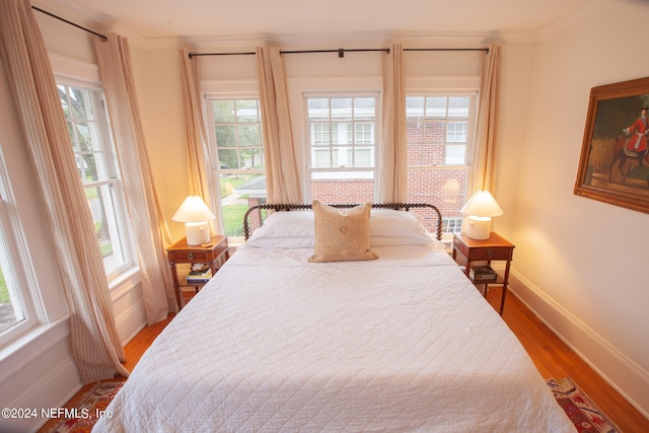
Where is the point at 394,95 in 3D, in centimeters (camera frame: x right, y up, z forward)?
(67, 115, 278)

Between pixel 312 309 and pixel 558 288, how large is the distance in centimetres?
225

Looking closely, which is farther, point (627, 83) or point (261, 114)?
point (261, 114)

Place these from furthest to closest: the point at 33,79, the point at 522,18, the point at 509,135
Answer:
the point at 509,135 → the point at 522,18 → the point at 33,79

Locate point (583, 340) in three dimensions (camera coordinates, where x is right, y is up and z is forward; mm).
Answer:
(1969, -940, 2213)

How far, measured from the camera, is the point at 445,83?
2.82 m

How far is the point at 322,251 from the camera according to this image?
92.8 inches

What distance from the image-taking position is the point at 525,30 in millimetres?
2662

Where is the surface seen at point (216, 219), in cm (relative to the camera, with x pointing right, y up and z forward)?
(-119, -3, 322)

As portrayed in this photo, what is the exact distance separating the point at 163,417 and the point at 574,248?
2.96 metres

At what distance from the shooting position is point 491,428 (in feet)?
3.82

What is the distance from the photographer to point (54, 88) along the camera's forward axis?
1761 mm

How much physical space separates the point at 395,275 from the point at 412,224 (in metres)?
0.72

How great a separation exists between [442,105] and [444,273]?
5.88ft

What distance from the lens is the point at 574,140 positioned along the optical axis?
2314 mm

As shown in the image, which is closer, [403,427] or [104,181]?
[403,427]

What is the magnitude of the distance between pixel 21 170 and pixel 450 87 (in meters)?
3.33

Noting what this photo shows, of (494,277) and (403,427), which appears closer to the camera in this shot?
(403,427)

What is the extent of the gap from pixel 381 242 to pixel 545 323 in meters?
1.64

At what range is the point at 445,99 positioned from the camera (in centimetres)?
296

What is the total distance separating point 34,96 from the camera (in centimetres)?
163

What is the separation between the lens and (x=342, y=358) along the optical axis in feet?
4.38

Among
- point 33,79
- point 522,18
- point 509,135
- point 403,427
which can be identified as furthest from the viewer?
point 509,135
